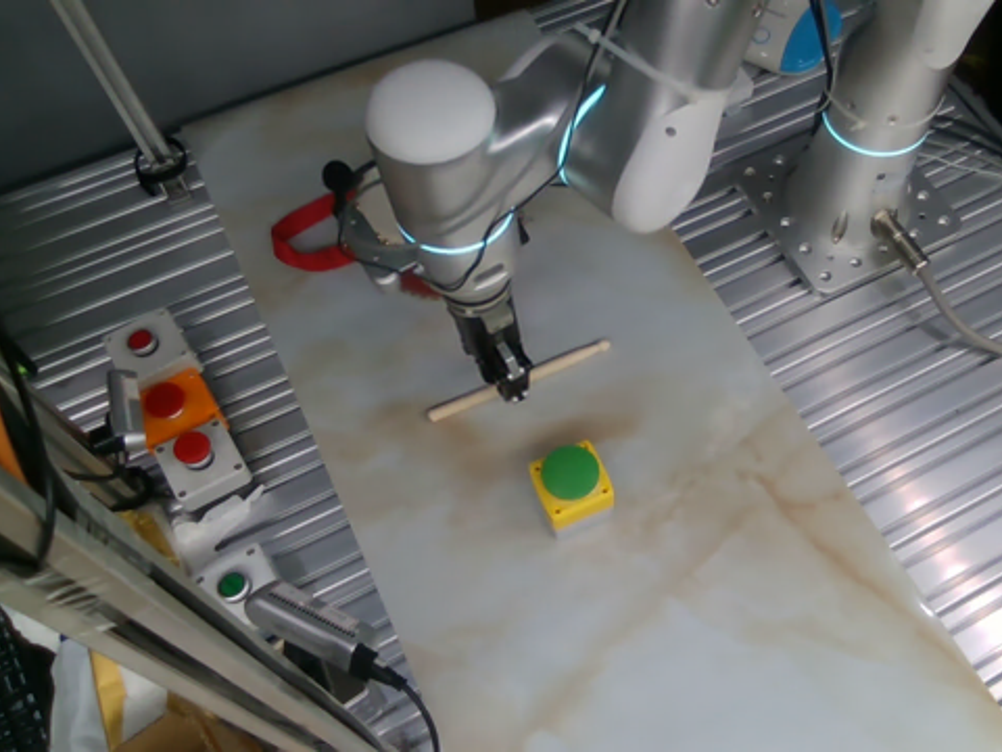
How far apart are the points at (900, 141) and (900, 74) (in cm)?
10.3
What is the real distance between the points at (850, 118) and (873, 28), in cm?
11.2
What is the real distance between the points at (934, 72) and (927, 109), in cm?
6.4
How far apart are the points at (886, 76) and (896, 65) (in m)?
0.017
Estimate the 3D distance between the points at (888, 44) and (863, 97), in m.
0.072
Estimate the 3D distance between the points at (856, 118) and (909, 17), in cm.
14.8
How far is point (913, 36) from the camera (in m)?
0.929
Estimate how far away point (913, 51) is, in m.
0.946
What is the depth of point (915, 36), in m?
0.927
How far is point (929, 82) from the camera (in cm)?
99.2
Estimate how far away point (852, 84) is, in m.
1.020
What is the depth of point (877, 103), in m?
1.017
